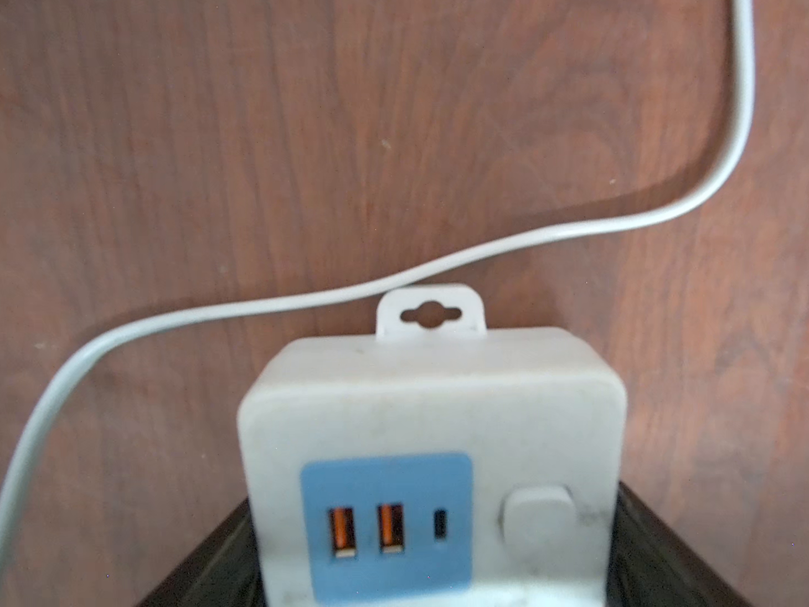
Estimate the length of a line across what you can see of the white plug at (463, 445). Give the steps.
True size ~ 6.8 cm
Opposite edges: (241, 445), (620, 445)
Size in pixels = 620 - 241 = 379 px
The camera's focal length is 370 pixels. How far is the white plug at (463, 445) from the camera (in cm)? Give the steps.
Distance = focal length * true size / size in pixels = 370 * 6.8 / 379 = 6.6 cm
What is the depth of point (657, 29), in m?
0.084
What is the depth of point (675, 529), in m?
0.119
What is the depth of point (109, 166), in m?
0.084
